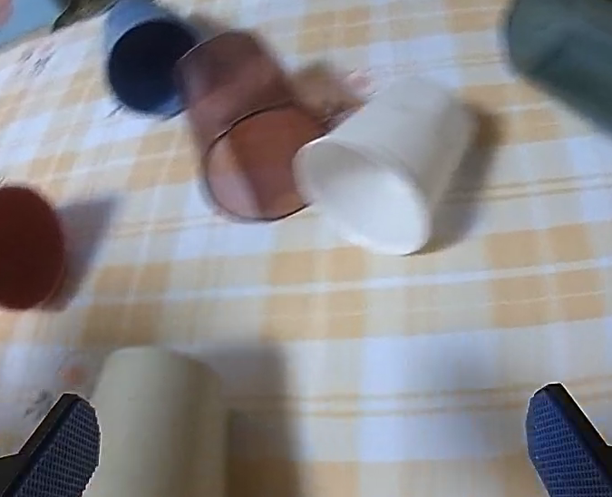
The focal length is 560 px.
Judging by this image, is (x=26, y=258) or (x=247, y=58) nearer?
(x=247, y=58)

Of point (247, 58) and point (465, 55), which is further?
point (465, 55)

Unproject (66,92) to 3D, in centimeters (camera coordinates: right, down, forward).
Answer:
(-20.7, -13.5, 44.0)

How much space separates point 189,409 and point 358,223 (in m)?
0.122

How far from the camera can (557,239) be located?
24.3 centimetres

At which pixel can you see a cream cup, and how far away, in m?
(154, 492), 0.172 m

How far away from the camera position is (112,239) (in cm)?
32.3

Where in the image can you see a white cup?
(390, 166)

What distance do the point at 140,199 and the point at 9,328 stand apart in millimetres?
116

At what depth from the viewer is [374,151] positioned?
0.724ft

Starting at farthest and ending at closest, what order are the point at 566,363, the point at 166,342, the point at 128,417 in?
the point at 166,342 > the point at 566,363 > the point at 128,417

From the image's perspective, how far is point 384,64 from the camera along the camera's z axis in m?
0.341

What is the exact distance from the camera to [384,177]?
0.257 m

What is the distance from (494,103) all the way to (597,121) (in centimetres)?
6.2

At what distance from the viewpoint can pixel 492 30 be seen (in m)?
0.335

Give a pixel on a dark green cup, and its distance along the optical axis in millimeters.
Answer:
[589, 66], 239 millimeters

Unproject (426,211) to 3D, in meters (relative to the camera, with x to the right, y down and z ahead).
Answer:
(0.050, -0.015, 0.228)

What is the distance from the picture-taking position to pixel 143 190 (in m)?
0.339

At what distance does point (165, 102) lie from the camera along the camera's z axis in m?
0.372

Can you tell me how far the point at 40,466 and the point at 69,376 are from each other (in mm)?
214
